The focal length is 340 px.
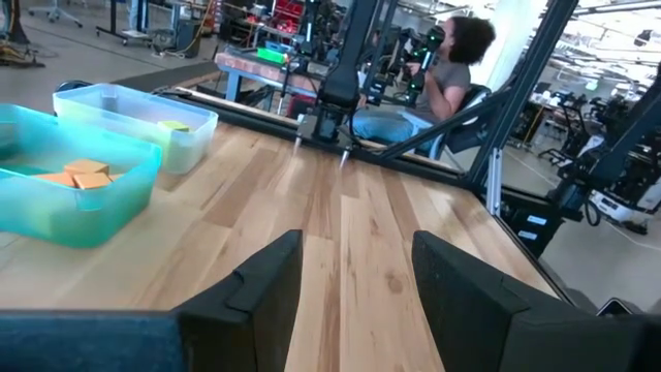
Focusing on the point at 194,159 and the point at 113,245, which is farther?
the point at 194,159

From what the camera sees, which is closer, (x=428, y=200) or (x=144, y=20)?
(x=428, y=200)

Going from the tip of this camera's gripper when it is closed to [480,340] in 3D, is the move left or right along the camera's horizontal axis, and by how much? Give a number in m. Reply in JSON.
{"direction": "right", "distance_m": 0.021}

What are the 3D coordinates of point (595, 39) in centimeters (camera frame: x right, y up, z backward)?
(319.0, 181.1, -401.7)

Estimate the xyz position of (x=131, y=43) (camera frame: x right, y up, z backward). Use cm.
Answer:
(-322.2, 232.4, -530.7)

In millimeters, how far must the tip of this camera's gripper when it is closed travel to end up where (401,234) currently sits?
402

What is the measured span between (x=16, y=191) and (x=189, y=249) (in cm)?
14.5

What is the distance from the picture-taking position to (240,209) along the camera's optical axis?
437 mm

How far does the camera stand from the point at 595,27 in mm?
3976

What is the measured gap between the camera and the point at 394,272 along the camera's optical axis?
0.41m

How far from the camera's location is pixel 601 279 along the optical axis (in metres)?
2.61

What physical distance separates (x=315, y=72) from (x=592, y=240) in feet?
10.78

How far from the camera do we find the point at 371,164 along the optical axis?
75.1cm

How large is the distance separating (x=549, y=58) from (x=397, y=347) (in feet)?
2.12

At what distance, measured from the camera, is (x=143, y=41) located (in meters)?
5.10

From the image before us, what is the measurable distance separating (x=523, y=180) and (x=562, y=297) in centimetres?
399.4

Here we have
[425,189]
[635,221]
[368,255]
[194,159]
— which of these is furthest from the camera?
[635,221]

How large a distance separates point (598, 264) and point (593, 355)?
365.5 cm

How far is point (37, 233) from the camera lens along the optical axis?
0.29 metres

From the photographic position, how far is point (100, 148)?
381 millimetres

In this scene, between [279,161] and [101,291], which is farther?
[279,161]

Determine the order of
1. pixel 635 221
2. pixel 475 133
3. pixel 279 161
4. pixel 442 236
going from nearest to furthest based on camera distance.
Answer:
pixel 442 236 → pixel 279 161 → pixel 475 133 → pixel 635 221

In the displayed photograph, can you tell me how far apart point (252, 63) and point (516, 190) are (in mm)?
1437

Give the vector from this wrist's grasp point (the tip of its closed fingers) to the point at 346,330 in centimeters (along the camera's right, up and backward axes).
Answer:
(0.2, -10.9, -19.4)

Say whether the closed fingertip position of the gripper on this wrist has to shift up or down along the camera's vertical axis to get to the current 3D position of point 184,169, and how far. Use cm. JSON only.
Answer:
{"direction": "up", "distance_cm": 4.6}

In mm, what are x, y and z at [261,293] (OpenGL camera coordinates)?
(-14, -20, -65)

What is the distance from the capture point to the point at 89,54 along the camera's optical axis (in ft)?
13.59
